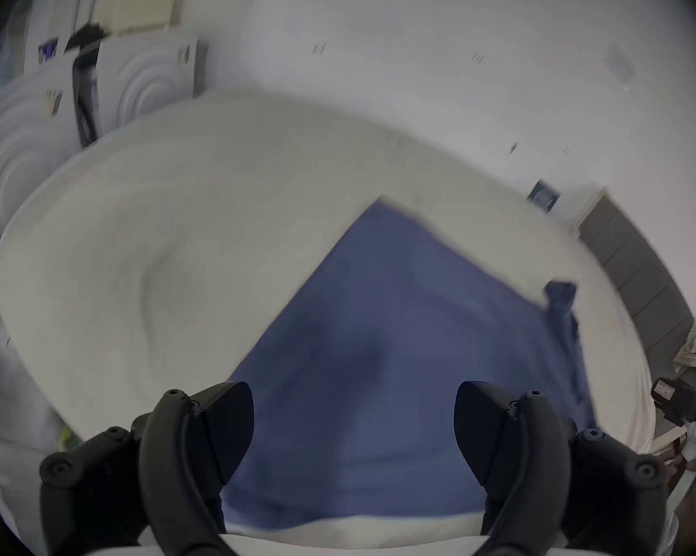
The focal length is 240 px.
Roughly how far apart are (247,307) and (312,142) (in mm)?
491

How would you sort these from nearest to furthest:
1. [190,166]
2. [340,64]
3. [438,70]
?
[190,166] < [438,70] < [340,64]

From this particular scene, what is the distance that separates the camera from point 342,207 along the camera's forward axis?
41.5cm

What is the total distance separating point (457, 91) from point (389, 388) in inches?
44.20

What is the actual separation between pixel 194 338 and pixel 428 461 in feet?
0.94

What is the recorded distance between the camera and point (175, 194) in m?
0.33

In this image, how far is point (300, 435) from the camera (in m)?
0.20

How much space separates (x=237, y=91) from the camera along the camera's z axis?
2.700 ft

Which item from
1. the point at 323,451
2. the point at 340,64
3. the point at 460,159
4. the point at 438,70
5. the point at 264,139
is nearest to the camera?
the point at 323,451

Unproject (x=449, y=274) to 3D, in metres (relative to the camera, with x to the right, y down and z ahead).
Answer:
(0.173, -0.005, 0.390)

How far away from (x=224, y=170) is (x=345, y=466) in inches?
19.71

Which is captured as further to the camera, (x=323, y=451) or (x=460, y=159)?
(x=460, y=159)

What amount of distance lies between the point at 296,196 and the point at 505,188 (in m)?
1.00

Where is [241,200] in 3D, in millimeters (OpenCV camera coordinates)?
(-175, -127, 360)

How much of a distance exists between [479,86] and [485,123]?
0.17 m

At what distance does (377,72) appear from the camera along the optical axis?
0.78 meters

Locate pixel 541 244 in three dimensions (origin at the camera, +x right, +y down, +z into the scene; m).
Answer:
(0.638, -0.106, 0.627)

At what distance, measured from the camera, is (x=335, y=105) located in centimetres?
91.7

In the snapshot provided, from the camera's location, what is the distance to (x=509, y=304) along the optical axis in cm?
39.1

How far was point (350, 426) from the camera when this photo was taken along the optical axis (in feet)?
0.70

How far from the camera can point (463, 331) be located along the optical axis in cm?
32.4

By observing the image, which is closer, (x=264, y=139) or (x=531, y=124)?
(x=264, y=139)

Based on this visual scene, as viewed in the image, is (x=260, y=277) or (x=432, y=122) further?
(x=432, y=122)
